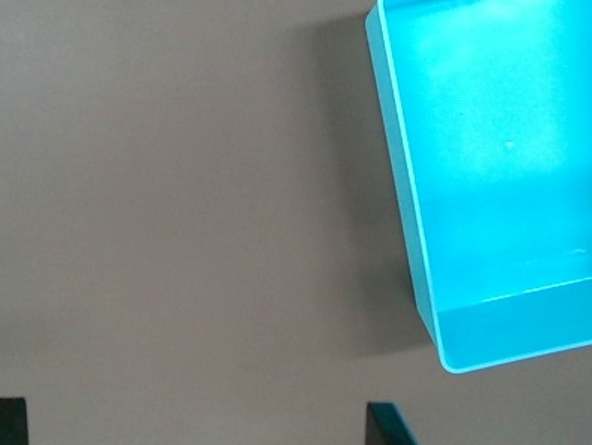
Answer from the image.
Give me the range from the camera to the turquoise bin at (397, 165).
Relative to the camera, the turquoise bin at (397, 165) sits at a depth of 50.7 cm.
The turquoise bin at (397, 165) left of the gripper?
Nope
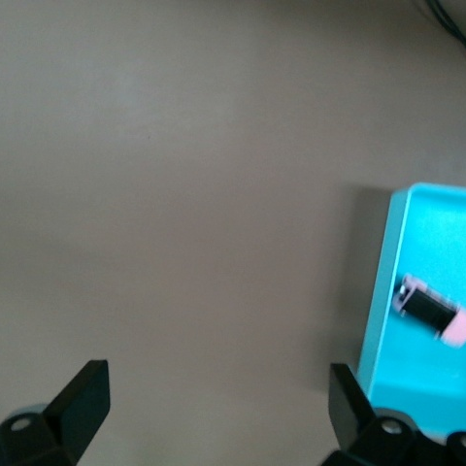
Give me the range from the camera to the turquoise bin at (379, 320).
Relative to the camera, the turquoise bin at (379, 320) sits at a depth of 51.5 cm.
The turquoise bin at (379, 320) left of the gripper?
Nope
